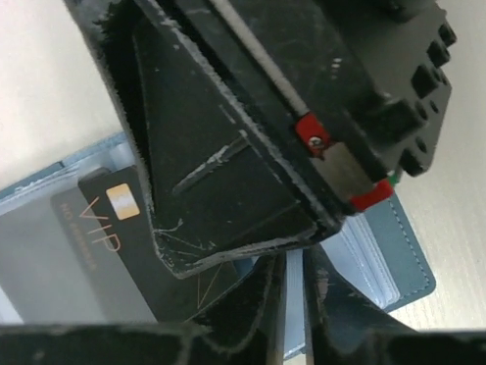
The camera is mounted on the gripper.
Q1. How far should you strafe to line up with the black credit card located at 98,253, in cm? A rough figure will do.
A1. left: 7 cm

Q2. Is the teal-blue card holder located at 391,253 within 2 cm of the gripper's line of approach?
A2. no

